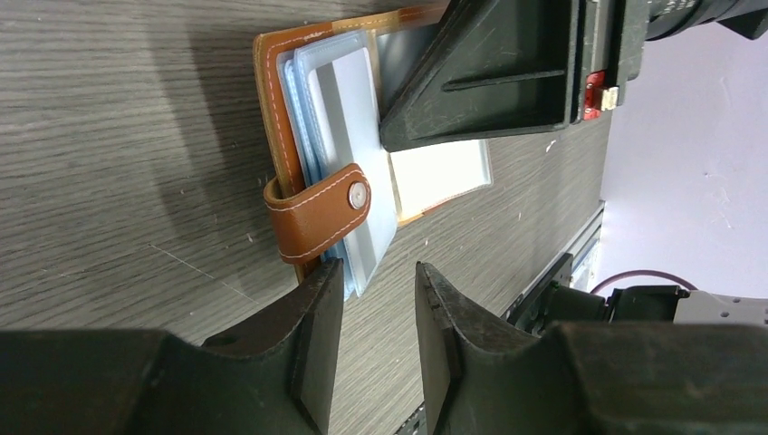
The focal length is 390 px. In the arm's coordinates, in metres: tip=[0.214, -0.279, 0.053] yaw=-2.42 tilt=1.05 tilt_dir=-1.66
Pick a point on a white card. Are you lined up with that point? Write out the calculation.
White card: pixel (443, 172)
Where the gripper would land if lowered straight down: (357, 261)
Error right in the picture ~ 0.075 m
Error up in the picture ~ 0.028 m
Picture right, in the arm's axes = (cos(yaw), sin(yaw)) = (cos(-2.42), sin(-2.42)) = (-0.751, -0.661)
Picture up, in the arm's axes = (-sin(yaw), cos(yaw)) = (0.661, -0.751)
Move = error right * picture right + error up * picture up = 0.075 * (-0.751, -0.661) + 0.028 * (0.661, -0.751) = (-0.038, -0.071) m
New position = tip + move = (0.214, -0.279) + (-0.038, -0.071) = (0.176, -0.350) m
Distance to move = sqrt((-0.038)**2 + (-0.071)**2) = 0.081 m
Lined up (within 0.02 m)? 0.081 >= 0.02, so no
